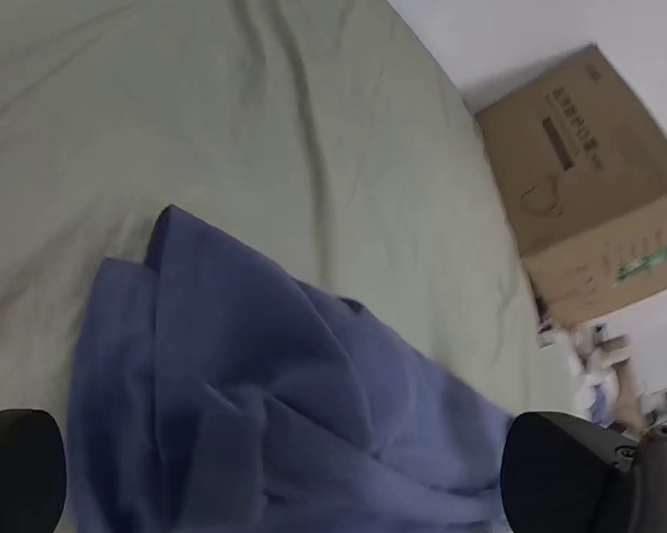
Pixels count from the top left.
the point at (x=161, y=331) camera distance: 0.179 meters.
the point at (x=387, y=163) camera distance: 0.482 meters.
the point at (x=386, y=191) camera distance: 0.449 meters.
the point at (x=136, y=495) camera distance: 0.145 meters.
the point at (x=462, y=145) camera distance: 0.892 meters.
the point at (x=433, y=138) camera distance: 0.702 meters.
